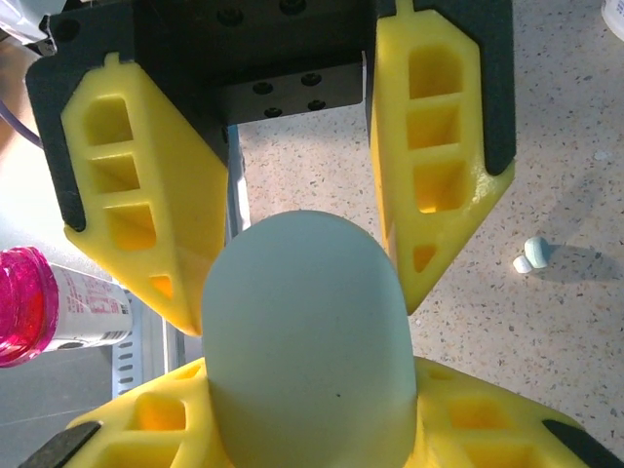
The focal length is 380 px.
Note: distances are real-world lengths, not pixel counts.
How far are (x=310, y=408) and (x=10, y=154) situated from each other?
66.7 cm

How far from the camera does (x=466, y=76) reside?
0.076 metres

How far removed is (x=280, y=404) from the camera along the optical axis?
0.233 ft

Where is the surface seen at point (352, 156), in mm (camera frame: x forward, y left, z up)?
(340, -35, 73)

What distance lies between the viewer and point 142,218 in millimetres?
88

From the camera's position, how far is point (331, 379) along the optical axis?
2.77 inches

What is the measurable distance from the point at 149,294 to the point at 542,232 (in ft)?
0.890

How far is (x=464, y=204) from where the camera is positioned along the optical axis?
79 mm

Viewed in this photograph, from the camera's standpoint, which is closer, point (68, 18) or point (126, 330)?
point (68, 18)

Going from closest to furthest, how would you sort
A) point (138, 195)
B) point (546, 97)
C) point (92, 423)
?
point (92, 423) < point (138, 195) < point (546, 97)

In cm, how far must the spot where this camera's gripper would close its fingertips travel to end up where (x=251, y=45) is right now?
9.2

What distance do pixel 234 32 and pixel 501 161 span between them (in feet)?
0.247

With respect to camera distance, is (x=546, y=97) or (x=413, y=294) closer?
(x=413, y=294)

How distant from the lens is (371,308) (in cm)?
7.0

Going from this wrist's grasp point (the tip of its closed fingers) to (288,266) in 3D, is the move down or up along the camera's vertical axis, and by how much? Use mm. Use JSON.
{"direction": "up", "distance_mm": 29}

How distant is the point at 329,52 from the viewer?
4.51 inches

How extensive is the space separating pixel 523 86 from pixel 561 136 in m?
0.053

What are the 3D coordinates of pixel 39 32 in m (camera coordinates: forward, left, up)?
(0.300, 0.217, 0.163)

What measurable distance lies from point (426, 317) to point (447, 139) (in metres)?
0.222

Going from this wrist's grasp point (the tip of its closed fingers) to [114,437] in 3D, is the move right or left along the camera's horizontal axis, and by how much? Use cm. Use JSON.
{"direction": "left", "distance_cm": 3.2}

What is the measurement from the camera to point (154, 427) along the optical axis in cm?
6.7

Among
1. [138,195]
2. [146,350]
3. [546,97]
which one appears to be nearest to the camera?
[138,195]

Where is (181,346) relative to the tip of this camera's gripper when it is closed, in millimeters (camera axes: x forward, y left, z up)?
(264, 125, -67)

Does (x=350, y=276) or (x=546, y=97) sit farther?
(x=546, y=97)

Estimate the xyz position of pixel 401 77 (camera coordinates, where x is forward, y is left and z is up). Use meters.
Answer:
(0.077, -0.018, 0.032)

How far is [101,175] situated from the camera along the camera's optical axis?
0.278 ft
